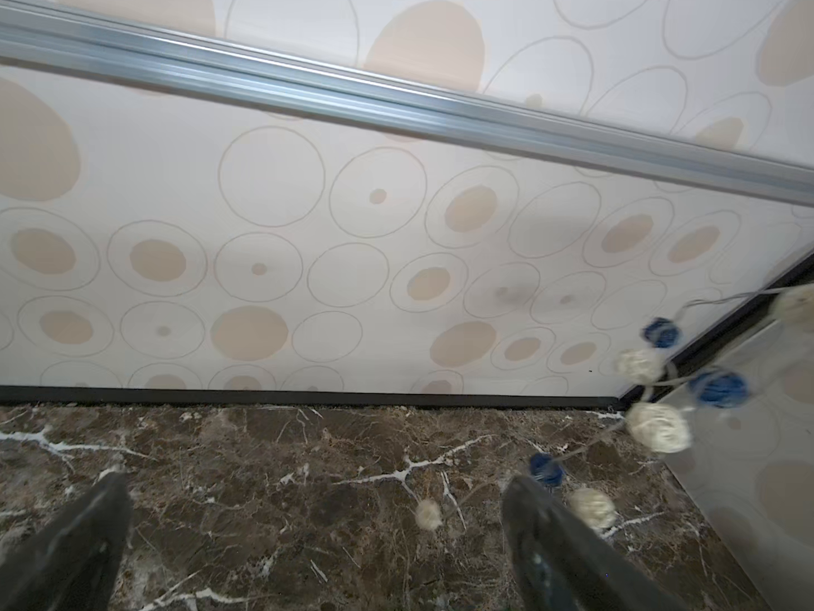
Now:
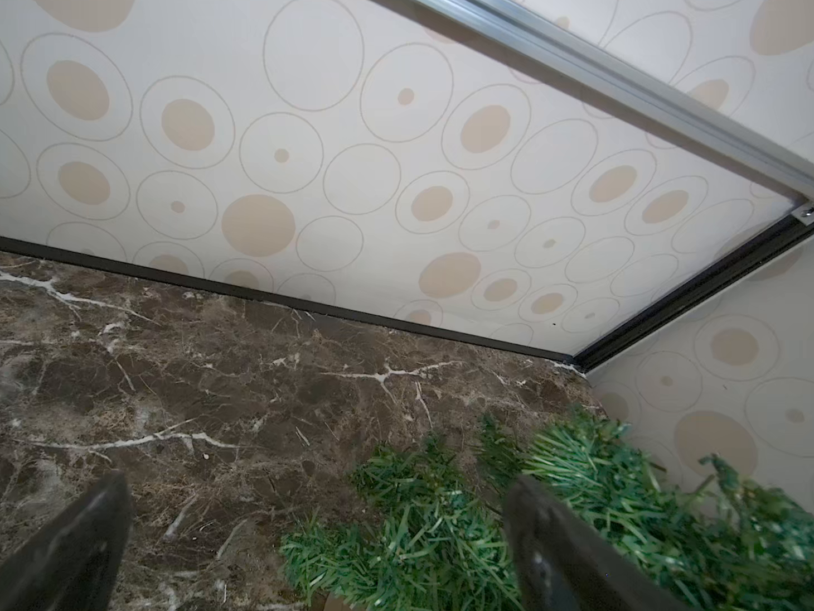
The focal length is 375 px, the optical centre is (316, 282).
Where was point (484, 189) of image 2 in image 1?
[482, 262]
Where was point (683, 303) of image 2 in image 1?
[736, 335]
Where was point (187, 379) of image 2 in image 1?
[188, 522]
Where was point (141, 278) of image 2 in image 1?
[137, 404]
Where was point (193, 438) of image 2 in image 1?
[197, 598]
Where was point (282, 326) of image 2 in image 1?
[288, 432]
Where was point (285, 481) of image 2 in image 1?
out of view
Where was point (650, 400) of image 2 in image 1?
[718, 446]
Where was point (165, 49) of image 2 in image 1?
[120, 202]
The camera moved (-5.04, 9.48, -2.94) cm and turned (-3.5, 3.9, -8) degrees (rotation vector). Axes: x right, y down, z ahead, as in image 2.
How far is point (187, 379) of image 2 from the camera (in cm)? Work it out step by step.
In image 1: (188, 522)
Lens distortion: small, but non-square pixels can throw off triangulation
Estimated depth ≈ 46.3 cm
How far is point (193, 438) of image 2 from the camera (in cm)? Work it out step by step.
In image 1: (197, 598)
Lens distortion: small, but non-square pixels can throw off triangulation
Estimated depth ≈ 42.2 cm
